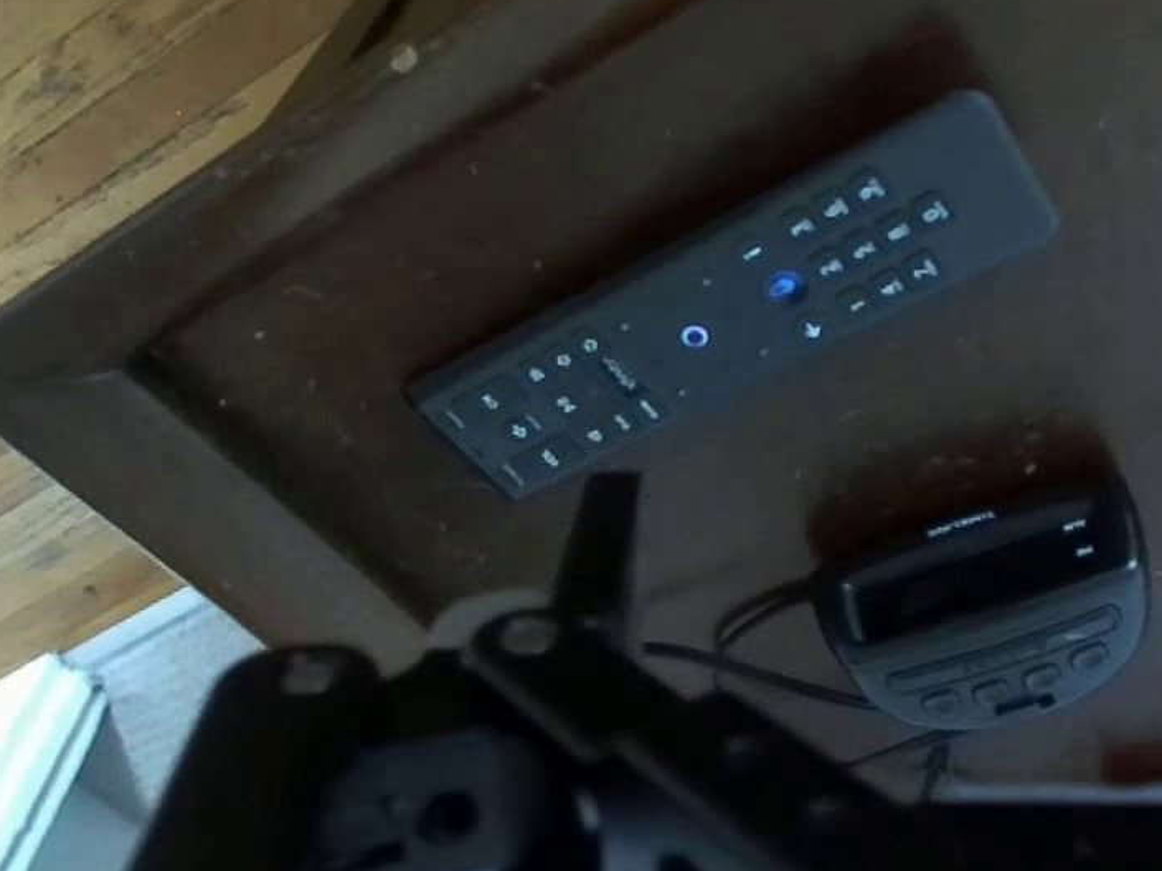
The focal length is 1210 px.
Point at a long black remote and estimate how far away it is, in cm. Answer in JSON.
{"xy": [908, 213], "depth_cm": 28.9}
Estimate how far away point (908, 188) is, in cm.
28.6
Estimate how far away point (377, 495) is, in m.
0.36
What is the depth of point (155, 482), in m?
0.35
